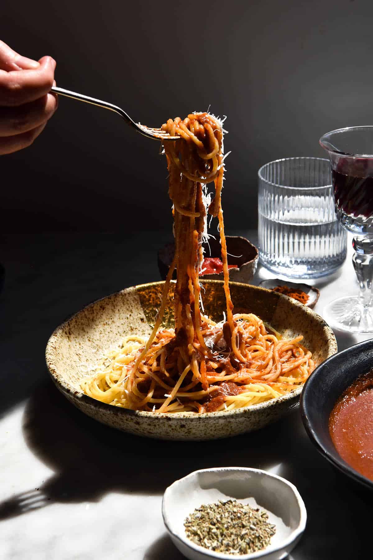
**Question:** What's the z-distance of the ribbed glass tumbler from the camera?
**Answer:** 873mm.

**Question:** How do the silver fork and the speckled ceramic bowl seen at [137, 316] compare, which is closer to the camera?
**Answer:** The silver fork.

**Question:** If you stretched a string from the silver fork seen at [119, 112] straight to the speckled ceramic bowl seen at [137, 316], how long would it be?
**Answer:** 202mm.

